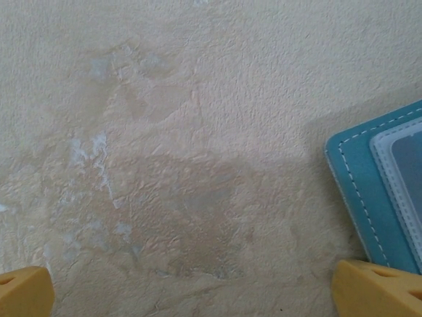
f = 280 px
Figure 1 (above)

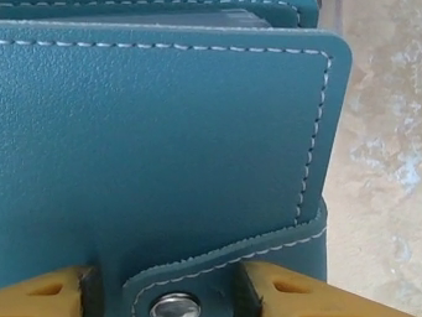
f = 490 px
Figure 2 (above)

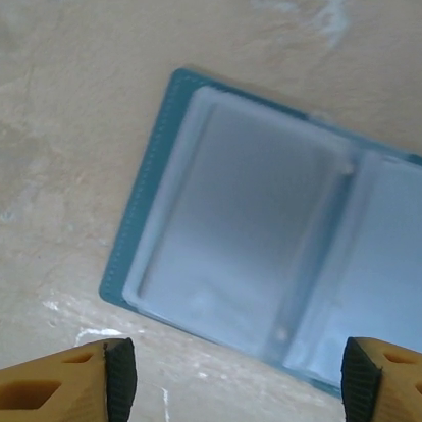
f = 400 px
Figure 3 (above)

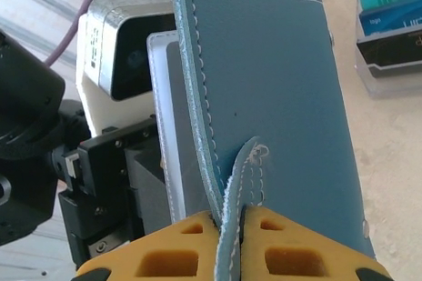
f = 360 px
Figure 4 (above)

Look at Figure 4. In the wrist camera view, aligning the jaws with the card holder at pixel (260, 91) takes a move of 0.008 m to the right and 0.026 m up.
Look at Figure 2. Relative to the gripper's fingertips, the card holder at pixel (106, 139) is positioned 0.010 m to the left, 0.032 m up and 0.001 m forward.
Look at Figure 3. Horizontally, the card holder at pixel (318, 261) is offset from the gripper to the right.
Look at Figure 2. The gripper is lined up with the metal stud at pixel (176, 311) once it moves 0.001 m to the right and 0.005 m down.
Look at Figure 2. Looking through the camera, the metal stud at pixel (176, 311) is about 0.094 m away.
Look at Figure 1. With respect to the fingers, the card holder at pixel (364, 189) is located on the right.
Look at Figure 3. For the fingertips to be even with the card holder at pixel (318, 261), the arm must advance 0.068 m.
